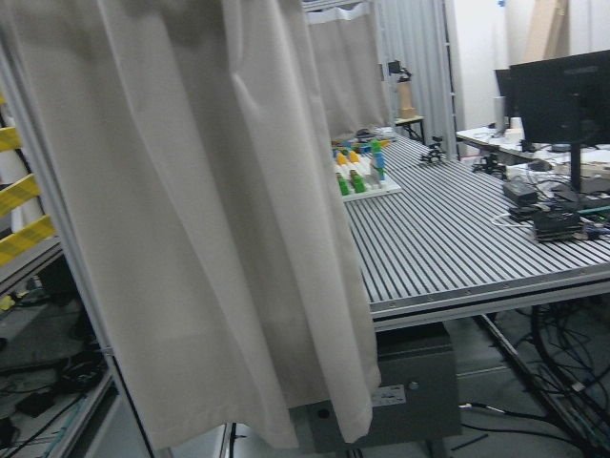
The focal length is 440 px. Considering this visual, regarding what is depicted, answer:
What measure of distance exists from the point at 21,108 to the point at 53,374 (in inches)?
73.96

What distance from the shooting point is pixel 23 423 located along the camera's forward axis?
1.916m

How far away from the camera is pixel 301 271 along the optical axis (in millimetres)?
789

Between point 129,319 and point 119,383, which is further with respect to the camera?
point 119,383

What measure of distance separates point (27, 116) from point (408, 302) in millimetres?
804

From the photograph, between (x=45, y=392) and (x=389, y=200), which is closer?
(x=389, y=200)

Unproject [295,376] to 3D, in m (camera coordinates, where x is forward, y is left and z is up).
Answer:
(0.947, 0.020, -0.311)

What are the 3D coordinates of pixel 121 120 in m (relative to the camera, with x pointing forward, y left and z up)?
(0.817, 0.339, 0.203)

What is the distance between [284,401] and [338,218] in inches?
17.02

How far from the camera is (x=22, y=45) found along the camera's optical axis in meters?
0.726

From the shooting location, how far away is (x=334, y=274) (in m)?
0.784

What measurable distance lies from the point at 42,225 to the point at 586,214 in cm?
198.4

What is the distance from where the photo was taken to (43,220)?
189.5cm

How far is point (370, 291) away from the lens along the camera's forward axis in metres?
0.969

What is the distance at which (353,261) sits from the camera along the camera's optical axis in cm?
82.9

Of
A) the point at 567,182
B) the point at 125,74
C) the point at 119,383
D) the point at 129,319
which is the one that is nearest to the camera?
the point at 125,74

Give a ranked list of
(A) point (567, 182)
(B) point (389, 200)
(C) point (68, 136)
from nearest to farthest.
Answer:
1. (C) point (68, 136)
2. (A) point (567, 182)
3. (B) point (389, 200)

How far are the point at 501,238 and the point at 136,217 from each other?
2.794ft

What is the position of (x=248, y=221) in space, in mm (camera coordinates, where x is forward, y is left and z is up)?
(854, 110, 18)

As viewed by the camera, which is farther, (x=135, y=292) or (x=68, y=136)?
(x=135, y=292)

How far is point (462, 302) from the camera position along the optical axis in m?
0.884

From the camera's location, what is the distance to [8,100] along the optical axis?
0.796 m

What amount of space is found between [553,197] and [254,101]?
96.3cm
